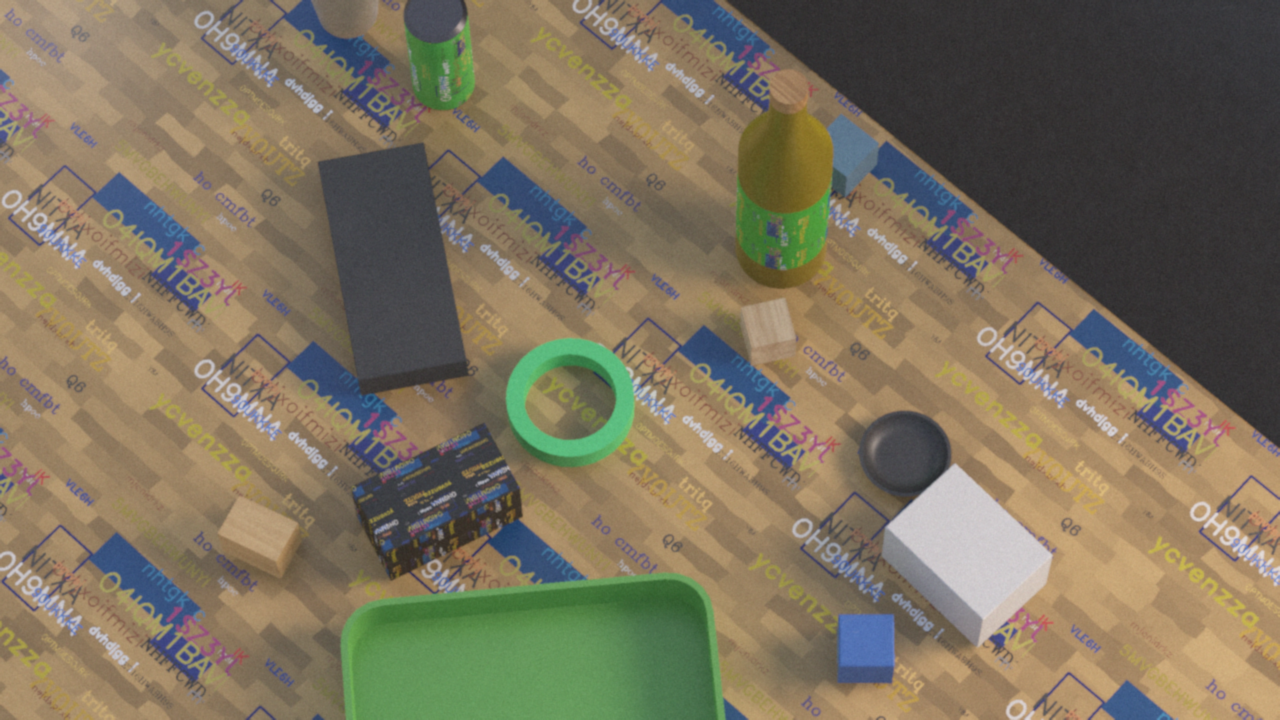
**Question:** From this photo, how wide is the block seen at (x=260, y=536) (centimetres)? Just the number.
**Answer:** 6

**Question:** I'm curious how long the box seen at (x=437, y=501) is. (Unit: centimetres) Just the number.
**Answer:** 13

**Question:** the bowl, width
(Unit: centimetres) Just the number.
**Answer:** 7

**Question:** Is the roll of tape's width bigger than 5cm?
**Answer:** yes

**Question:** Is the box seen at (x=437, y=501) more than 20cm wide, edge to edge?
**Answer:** no

